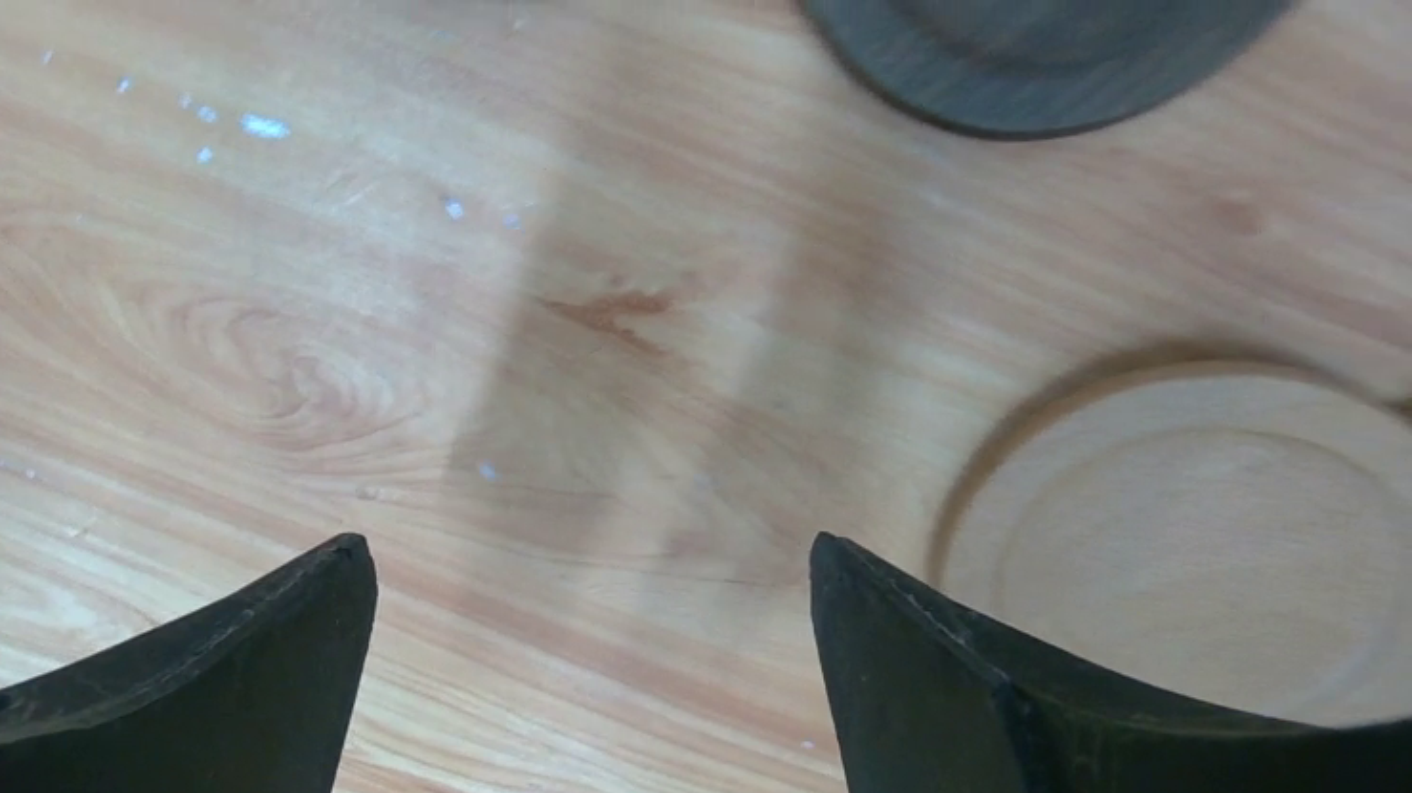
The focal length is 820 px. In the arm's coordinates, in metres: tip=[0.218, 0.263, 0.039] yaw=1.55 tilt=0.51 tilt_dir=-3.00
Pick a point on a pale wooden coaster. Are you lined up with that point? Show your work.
Pale wooden coaster: pixel (1183, 530)
Where the gripper would land: (579, 489)
Error right in the image ≈ 0.124 m
Error up in the image ≈ -0.005 m
Image right, in the arm's axes = (cos(yaw), sin(yaw)) = (cos(1.55), sin(1.55)) = (0.021, 1.000)
Image up, in the arm's axes = (-sin(yaw), cos(yaw)) = (-1.000, 0.021)
Move = error right × image right + error up × image up = 0.124 × (0.021, 1.000) + (-0.005) × (-1.000, 0.021) = (0.008, 0.124) m
New position = tip + move = (0.218, 0.263) + (0.008, 0.124) = (0.226, 0.387) m
Distance to move = √(0.008² + 0.124²) = 0.124 m
Lined up (within 0.02 m)? 0.124 ≥ 0.02, so no
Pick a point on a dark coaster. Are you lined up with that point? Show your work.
Dark coaster: pixel (1004, 67)
Where the gripper would land: (579, 489)
Error right in the image ≈ 0.071 m
Error up in the image ≈ 0.081 m
Image right, in the arm's axes = (cos(yaw), sin(yaw)) = (cos(1.55), sin(1.55)) = (0.021, 1.000)
Image up, in the arm's axes = (-sin(yaw), cos(yaw)) = (-1.000, 0.021)
Move = error right × image right + error up × image up = 0.071 × (0.021, 1.000) + 0.081 × (-1.000, 0.021) = (-0.080, 0.073) m
New position = tip + move = (0.218, 0.263) + (-0.080, 0.073) = (0.138, 0.336) m
Distance to move = √((-0.080)² + 0.073²) = 0.108 m
Lined up (within 0.02 m)? 0.108 ≥ 0.02, so no
